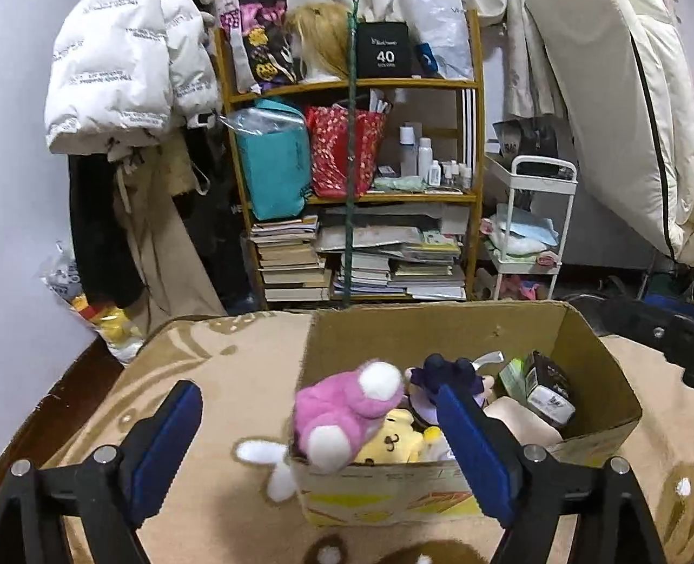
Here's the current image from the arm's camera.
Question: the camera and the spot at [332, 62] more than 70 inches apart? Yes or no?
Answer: No

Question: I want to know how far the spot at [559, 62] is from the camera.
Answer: 26.7 inches

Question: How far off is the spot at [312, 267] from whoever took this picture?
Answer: 39.5 inches

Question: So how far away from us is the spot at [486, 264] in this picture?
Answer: 43.6 inches

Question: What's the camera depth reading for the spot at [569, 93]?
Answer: 27.8 inches

